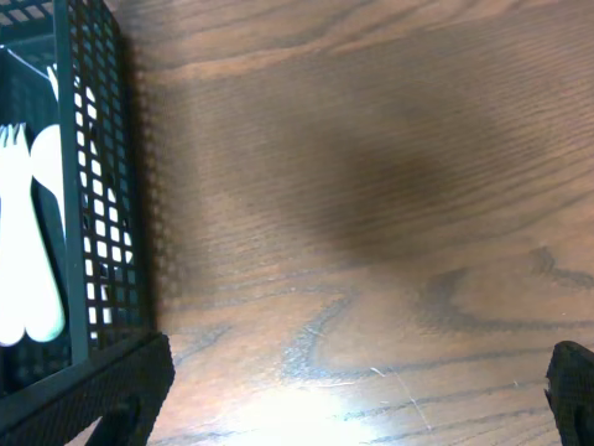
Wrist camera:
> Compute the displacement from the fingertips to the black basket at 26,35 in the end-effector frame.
Left: 257 millimeters; up: 74 millimeters; forward: 266 millimeters.
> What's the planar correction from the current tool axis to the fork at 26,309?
Left: 213 millimeters; down: 86 millimeters.
